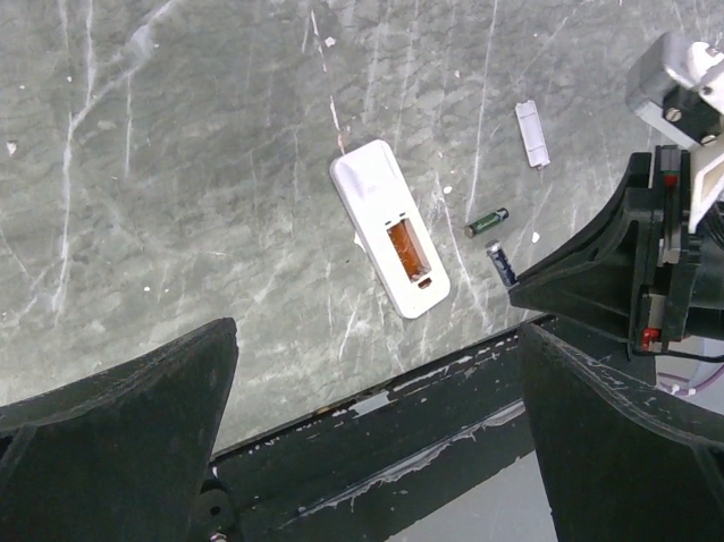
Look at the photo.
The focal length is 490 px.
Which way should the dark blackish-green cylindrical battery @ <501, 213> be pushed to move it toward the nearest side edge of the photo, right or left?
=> right
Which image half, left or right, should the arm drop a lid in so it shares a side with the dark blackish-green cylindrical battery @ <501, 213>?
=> right
